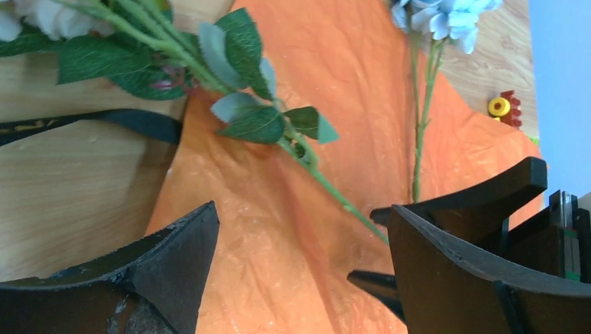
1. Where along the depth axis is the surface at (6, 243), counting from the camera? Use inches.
5.4
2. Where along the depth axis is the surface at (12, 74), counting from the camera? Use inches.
5.7
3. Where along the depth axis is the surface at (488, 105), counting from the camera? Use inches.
19.2
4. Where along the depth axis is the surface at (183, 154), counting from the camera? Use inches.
6.4
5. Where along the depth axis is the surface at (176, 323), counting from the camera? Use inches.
4.0
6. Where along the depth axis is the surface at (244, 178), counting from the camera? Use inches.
7.5
